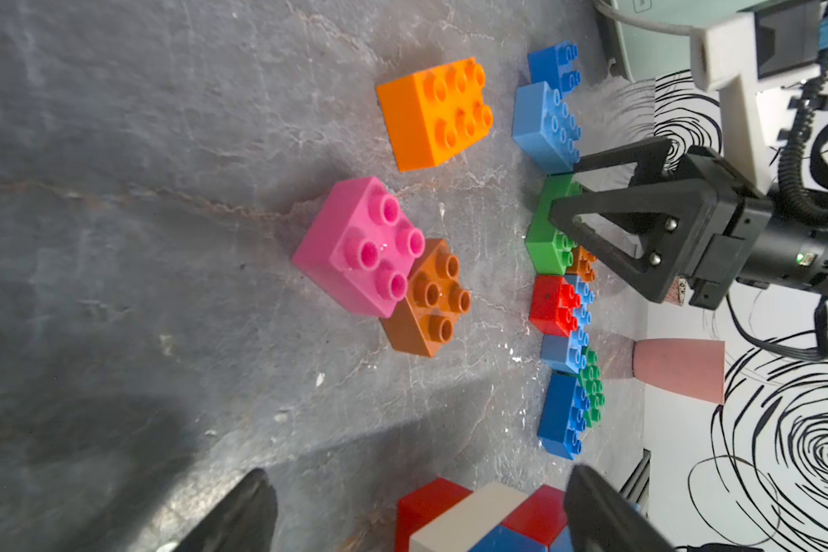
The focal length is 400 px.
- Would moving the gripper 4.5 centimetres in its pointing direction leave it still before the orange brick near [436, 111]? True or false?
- True.
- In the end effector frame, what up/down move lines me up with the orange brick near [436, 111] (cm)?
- In end-effector coordinates, the vertical delta from the gripper's pointing axis to the orange brick near [436, 111] is 6.6 centimetres up.
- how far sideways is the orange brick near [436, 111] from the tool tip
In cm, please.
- Compared with the fingertips, the orange brick near [436, 111] sits off to the side by 0.7 centimetres right.
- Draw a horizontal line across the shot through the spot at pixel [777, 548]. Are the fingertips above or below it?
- The fingertips appear above the spot at pixel [777, 548] in the shot.
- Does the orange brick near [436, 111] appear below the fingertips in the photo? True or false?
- False.
